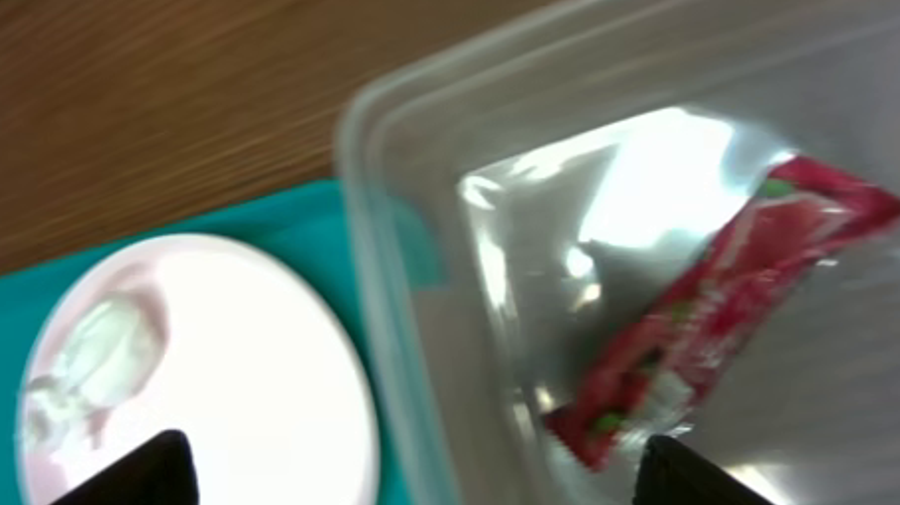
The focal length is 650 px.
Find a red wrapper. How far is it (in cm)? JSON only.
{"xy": [817, 208], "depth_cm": 23.0}
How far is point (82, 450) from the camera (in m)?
0.314
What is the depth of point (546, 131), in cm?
26.2
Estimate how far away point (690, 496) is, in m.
0.077
